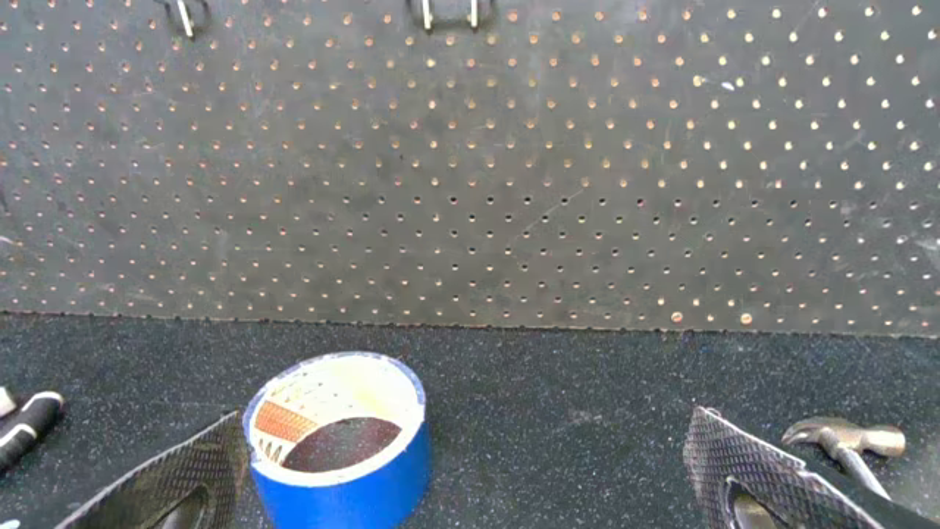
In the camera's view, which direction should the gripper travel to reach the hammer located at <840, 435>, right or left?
right
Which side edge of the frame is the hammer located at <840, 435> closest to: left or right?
right
